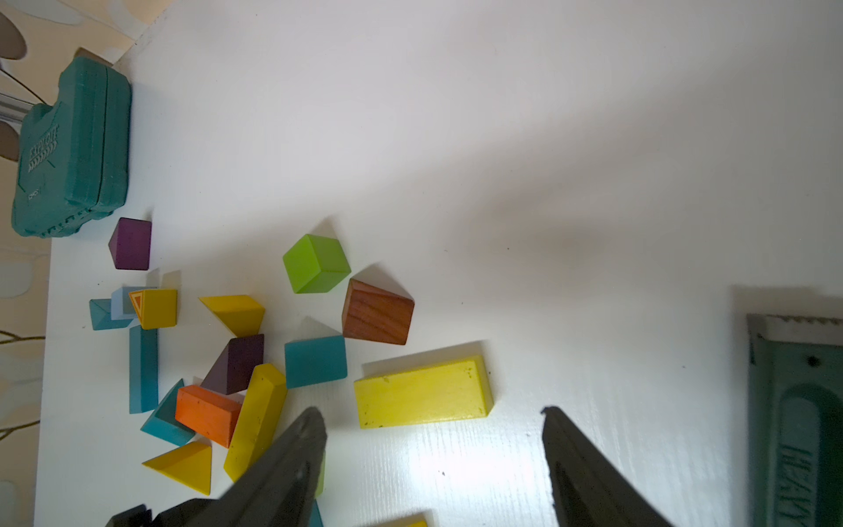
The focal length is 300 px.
To be in line with the teal block near column 314, row 359, the fingertips should slide 0.083 m left.
Relative to the gripper, the purple triangle near column 226, row 379 is on the left.
Measured from the fingertips, the yellow bar near column 443, row 392 is 0.080 m away.
